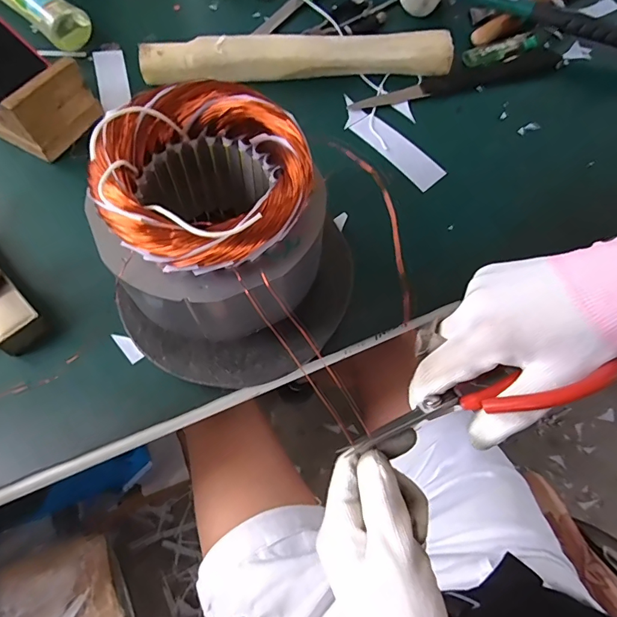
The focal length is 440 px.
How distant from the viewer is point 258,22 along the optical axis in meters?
0.53

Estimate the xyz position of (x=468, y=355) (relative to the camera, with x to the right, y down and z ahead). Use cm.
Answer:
(8.9, 2.6, 24.4)

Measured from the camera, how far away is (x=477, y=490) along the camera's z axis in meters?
0.47

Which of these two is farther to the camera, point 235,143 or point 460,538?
point 460,538

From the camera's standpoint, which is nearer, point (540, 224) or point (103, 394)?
point (103, 394)

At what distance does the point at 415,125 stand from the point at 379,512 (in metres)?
0.38

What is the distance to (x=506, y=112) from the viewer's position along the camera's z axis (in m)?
0.46

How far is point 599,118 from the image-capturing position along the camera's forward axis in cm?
45.3

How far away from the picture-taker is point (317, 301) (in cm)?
38.9

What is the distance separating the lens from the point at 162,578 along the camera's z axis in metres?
0.92

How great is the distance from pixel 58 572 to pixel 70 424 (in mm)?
458

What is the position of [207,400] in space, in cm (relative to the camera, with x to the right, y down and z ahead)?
(-8.0, 7.3, 34.8)

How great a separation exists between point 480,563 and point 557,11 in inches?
23.01

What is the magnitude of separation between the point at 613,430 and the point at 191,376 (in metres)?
1.11

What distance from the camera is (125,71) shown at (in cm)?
49.5

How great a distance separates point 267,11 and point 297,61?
0.403ft

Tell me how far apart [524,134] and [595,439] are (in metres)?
0.90

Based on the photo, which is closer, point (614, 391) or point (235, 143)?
point (235, 143)

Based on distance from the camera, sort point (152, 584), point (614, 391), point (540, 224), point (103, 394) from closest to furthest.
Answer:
point (103, 394) < point (540, 224) < point (152, 584) < point (614, 391)

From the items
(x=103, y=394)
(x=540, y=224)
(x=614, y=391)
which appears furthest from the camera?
(x=614, y=391)

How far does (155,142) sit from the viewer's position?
0.29 metres

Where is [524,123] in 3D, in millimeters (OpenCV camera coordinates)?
(226, -194, 458)

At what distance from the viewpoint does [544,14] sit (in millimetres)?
501
